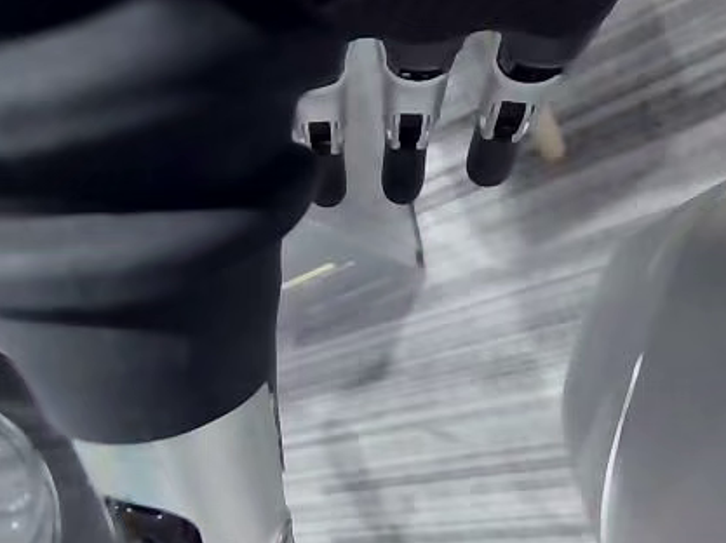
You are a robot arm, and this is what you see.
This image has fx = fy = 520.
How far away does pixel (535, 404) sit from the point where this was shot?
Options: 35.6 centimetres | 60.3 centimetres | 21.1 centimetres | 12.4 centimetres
60.3 centimetres
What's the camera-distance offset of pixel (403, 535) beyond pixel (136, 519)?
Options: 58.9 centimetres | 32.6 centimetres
58.9 centimetres
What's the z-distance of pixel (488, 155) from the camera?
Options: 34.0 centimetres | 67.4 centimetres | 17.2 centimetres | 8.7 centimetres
17.2 centimetres
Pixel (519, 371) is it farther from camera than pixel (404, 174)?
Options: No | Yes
Yes
